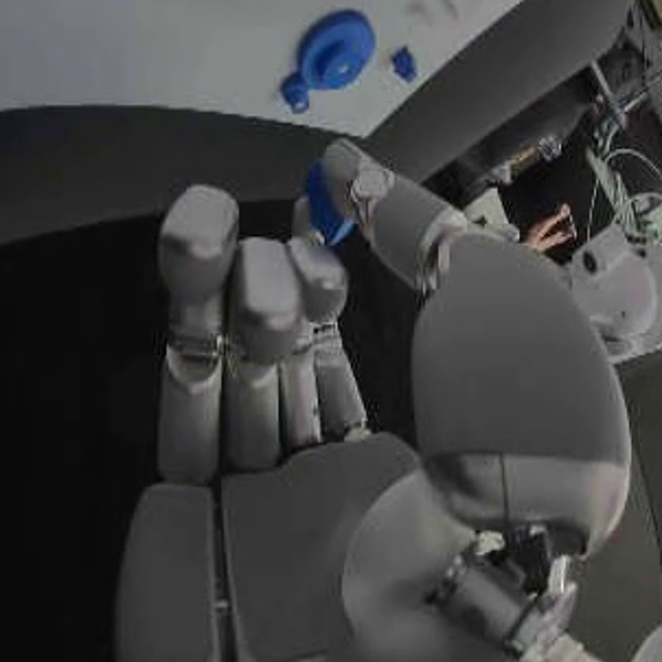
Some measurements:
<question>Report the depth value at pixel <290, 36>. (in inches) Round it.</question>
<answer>6 in</answer>
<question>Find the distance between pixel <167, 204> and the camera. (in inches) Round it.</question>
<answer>11 in</answer>
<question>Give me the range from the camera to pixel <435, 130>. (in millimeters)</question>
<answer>436 mm</answer>
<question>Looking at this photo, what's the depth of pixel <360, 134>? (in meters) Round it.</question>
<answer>0.33 m</answer>
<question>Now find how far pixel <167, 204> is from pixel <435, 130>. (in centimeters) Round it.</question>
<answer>42 cm</answer>
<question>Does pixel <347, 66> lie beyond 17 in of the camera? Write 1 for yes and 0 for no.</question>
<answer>0</answer>
